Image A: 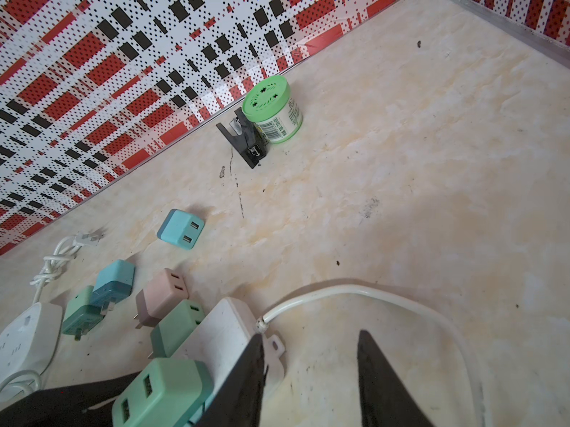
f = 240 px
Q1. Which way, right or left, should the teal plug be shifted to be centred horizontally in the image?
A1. Right

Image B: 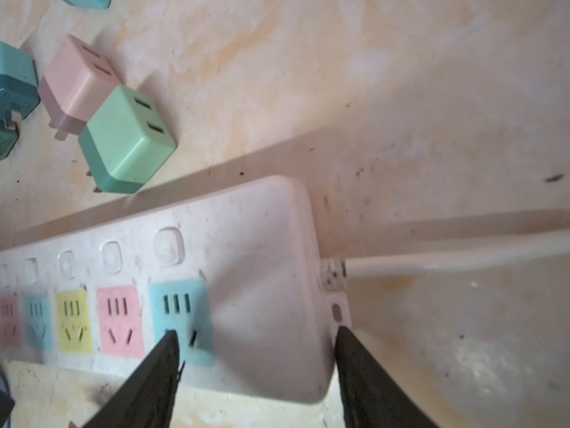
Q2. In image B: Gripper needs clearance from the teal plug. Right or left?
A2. Right

